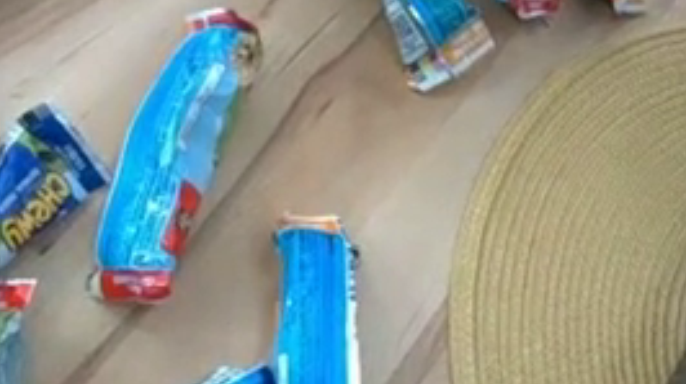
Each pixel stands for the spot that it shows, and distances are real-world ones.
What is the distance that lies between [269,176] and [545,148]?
0.126 m

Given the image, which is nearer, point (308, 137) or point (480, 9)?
point (308, 137)

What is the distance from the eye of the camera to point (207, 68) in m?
0.329

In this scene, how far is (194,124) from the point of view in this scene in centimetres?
31.9

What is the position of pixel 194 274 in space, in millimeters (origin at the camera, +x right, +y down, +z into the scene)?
(-57, 32, 319)

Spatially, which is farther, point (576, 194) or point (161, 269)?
point (576, 194)

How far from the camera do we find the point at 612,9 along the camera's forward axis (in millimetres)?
417

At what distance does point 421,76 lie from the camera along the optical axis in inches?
14.79

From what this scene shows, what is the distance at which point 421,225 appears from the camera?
0.350 m

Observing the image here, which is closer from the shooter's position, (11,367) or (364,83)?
(11,367)

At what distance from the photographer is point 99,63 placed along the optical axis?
34.6cm

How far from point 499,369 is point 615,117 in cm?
13.9

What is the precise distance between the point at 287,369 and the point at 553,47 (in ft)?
0.687

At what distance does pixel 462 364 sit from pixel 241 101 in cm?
14.1

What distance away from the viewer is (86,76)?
34.2 cm

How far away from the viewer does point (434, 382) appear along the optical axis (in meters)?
0.324

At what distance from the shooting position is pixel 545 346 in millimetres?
340

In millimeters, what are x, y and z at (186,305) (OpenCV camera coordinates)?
(-59, 43, 314)

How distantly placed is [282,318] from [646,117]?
0.208m

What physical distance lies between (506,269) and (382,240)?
54 mm

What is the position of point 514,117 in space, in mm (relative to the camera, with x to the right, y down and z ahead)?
(77, -33, 383)

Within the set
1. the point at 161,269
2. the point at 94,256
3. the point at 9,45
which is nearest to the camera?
the point at 161,269

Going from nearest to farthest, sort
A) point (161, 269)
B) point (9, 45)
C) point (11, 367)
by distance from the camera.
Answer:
1. point (11, 367)
2. point (161, 269)
3. point (9, 45)
